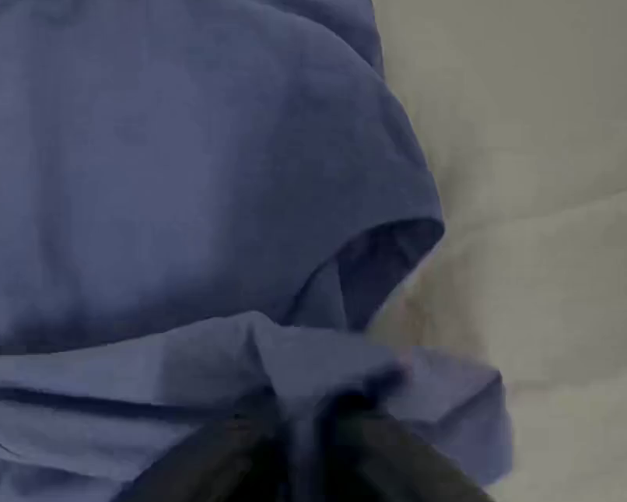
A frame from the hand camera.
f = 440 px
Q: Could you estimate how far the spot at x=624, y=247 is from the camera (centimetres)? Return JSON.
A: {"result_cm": 17.5}
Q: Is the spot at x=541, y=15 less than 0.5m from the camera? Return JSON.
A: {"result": true}
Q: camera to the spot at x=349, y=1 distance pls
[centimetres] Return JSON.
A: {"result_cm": 19.6}
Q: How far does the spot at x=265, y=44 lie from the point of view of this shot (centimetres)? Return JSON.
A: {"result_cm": 18.2}
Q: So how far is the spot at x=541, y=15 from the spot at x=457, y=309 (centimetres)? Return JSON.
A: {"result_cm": 18.5}
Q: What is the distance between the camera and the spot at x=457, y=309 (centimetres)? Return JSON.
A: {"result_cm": 17.2}
